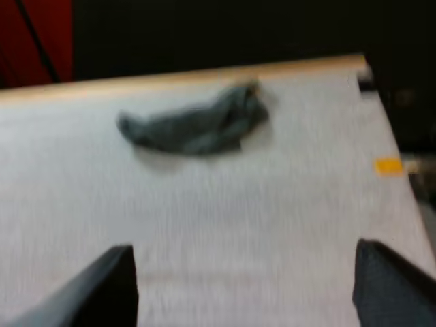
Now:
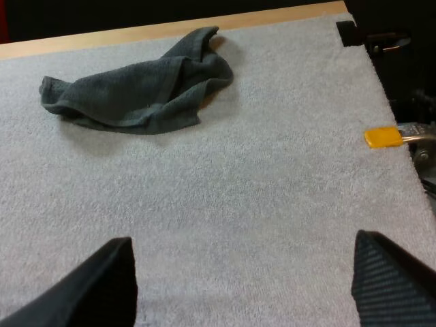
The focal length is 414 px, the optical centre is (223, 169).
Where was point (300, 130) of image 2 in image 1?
[321, 159]
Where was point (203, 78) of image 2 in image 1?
[246, 118]
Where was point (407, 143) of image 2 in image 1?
[407, 171]
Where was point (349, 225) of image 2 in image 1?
[357, 229]
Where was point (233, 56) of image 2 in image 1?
[270, 100]
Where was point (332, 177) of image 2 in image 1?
[346, 194]
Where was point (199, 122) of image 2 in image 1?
[242, 150]
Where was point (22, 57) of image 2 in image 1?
[102, 97]
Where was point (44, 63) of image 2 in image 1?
[120, 102]
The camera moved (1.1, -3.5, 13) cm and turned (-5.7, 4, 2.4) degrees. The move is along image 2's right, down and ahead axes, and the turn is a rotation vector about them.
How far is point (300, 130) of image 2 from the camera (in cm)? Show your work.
In image 1: (321, 159)
Lens distortion: small
With the camera's turn undone = (321, 159) rotated by (5.7, -4, -2.4) degrees = (290, 114)
Shift in y = 114 - 130 = -16 px
Pixels from centre = 114 - 169 = -55 px
Depth = (focal length * move down - pixels from centre * move ahead) / shift = (414 * (-3.5) - (-55) * 13) / (-16) = (-1449 - (-715)) / (-16) = -734 / (-16) = 45.9 cm
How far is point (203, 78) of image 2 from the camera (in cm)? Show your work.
In image 1: (246, 118)
Lens distortion: small
With the camera's turn undone = (246, 118) rotated by (5.7, -4, -2.4) degrees = (214, 75)
Shift in x = 214 - 203 = 11 px
Pixels from centre = 214 - 223 = -9 px
Depth = (focal length * move right - pixels from centre * move ahead) / shift = (414 * 1.1 - (-9) * 13) / 11 = (455.4 - (-117)) / 11 = 572.4 / 11 = 52.0 cm
